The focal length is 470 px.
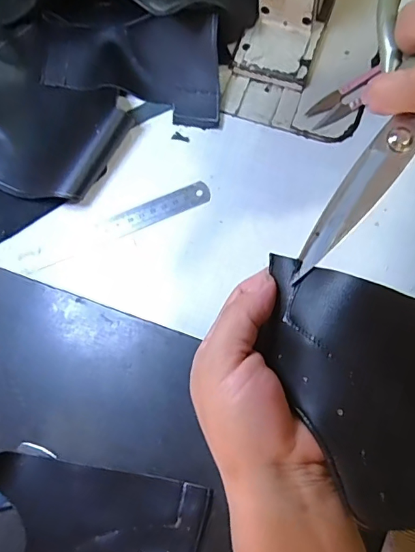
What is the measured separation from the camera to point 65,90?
0.444 meters

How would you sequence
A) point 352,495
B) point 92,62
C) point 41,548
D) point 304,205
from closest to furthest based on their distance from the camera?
point 352,495
point 41,548
point 304,205
point 92,62

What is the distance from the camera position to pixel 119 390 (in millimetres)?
343

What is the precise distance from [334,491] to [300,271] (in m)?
0.101

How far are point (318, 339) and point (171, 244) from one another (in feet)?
0.696

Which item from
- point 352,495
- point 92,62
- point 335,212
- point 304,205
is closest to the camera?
point 352,495

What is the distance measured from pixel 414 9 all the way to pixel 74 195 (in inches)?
10.78

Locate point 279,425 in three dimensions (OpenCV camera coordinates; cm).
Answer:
(3.1, 6.5, 19.5)

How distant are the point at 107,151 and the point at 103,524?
0.948ft

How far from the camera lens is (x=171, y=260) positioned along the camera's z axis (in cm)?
39.1

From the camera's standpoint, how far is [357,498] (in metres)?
0.192

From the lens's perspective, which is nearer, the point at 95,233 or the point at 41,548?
the point at 41,548

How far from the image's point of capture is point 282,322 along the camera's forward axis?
0.220 m

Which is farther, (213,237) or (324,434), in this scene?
(213,237)

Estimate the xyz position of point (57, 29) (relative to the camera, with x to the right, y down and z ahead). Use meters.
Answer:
(-0.130, -0.214, 0.455)

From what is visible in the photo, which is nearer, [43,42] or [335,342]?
[335,342]

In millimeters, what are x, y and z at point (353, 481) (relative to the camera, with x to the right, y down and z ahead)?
(64, 90, 193)

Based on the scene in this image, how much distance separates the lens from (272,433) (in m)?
0.193

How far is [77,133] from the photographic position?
42.7cm

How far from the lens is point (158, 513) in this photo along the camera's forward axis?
0.313 m

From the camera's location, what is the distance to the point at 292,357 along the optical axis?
21.4cm

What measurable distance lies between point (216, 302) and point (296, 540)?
0.215 meters

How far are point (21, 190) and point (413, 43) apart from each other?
316 millimetres
